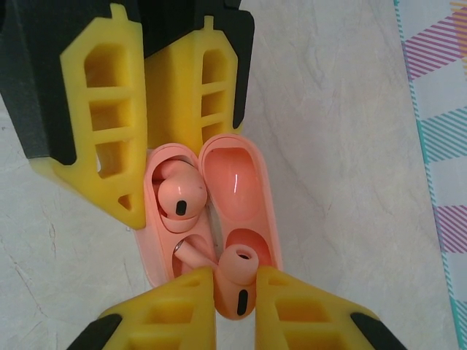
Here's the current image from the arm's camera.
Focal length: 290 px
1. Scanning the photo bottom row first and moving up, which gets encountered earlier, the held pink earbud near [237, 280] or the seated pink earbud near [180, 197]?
the held pink earbud
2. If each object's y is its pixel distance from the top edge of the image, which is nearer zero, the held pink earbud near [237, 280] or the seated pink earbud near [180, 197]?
the seated pink earbud
